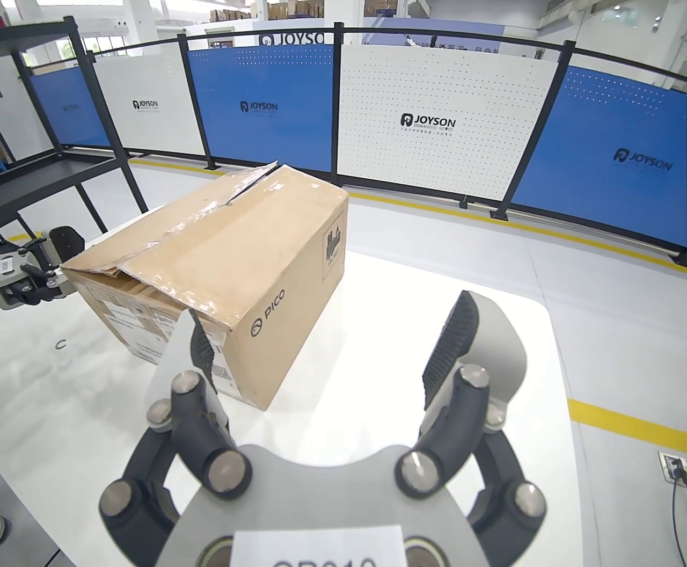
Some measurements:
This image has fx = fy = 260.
| object width the box at (251, 248) | 275 millimetres |
